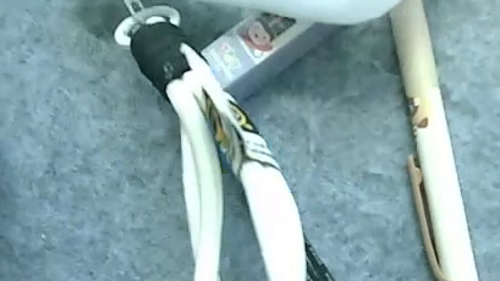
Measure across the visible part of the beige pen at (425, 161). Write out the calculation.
True size ≈ 1.4 cm
Endpoints: (408, 165), (452, 157)
Apparent size = √((452 − 408)² + (165 − 157)²) = 45 px
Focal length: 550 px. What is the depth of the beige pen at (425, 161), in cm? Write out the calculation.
Distance = focal length × true size ÷ apparent size = 550 × 1.4 ÷ 45 = 17.1 cm
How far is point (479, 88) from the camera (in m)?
0.18
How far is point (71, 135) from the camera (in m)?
0.20
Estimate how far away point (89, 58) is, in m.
0.20
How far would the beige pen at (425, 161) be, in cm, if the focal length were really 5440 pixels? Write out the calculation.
Distance = focal length × true size ÷ apparent size = 5440 × 1.4 ÷ 45 = 169.2 cm
